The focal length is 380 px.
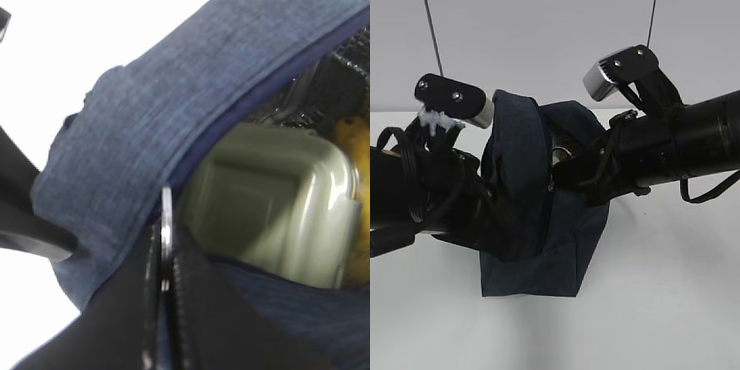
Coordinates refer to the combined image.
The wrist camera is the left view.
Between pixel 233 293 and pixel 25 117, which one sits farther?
pixel 25 117

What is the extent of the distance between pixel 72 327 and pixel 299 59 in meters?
0.089

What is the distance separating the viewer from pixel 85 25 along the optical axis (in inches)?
19.57

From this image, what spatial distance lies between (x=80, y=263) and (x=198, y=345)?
3.20 inches

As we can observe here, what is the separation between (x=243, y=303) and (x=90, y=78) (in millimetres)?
412

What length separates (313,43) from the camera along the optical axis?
10.9 centimetres

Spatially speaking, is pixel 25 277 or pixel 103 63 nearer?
pixel 25 277

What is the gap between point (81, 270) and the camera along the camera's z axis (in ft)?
0.441

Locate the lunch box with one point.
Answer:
[274,209]

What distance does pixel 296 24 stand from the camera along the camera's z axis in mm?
112

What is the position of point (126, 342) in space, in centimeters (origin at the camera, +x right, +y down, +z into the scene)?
(-1.0, 2.6, 6.3)

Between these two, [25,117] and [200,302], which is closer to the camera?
[200,302]

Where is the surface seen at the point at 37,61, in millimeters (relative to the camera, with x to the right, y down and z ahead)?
(-189, -158, 474)

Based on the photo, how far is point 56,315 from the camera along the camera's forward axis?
304 mm

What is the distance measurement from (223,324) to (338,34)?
0.088 meters

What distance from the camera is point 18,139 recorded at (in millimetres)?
409

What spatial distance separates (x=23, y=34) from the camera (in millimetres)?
508

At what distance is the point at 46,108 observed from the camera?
0.427 meters
